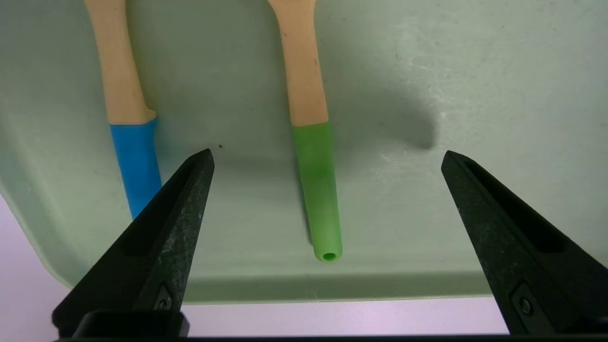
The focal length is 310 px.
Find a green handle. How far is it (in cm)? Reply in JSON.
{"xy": [311, 136], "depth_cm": 11.7}
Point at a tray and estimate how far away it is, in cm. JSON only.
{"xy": [469, 76], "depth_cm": 12.0}
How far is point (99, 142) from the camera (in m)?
0.13
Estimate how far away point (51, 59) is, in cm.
11.2
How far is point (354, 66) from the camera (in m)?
0.12
